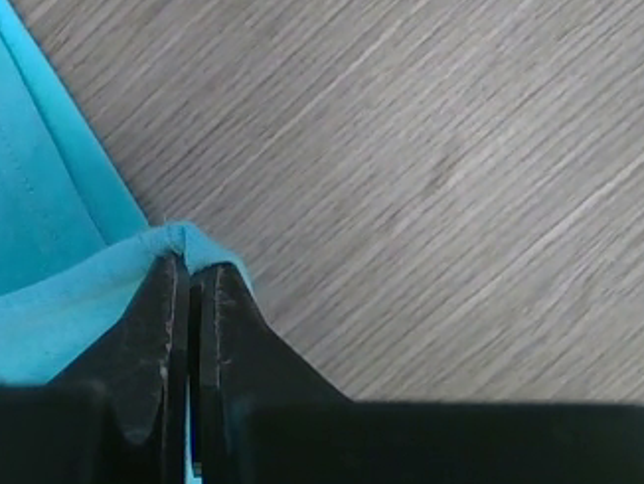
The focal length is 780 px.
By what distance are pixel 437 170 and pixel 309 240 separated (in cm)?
3.8

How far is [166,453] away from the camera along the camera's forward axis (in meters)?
0.085

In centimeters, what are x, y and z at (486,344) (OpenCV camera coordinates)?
(4.3, 2.7, 21.7)

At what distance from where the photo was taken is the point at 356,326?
0.695 ft

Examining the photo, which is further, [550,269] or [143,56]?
[550,269]

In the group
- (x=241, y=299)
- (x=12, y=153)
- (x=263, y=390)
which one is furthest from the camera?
(x=12, y=153)

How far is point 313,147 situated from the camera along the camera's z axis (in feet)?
0.665

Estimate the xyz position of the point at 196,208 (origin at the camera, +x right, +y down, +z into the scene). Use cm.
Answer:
(-3.3, -0.9, 20.1)

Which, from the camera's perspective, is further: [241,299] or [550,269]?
[550,269]

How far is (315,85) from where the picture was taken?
0.200m

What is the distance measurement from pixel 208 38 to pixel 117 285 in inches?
2.69

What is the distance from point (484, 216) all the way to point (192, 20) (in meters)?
0.092

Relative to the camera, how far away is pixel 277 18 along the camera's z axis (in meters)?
0.196

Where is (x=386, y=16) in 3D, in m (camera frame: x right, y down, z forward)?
(0.016, -0.058, 0.199)

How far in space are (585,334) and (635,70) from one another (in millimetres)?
71

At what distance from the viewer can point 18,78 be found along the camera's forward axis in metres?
0.189

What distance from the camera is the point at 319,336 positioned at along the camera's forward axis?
0.211 meters

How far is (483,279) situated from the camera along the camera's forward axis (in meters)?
0.214

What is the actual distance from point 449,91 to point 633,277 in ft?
0.230

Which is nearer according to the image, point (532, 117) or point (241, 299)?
point (241, 299)

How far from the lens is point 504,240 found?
21.3 cm

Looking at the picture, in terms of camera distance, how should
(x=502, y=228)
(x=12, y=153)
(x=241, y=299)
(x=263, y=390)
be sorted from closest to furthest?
(x=263, y=390), (x=241, y=299), (x=12, y=153), (x=502, y=228)

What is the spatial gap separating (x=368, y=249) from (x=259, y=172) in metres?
0.035
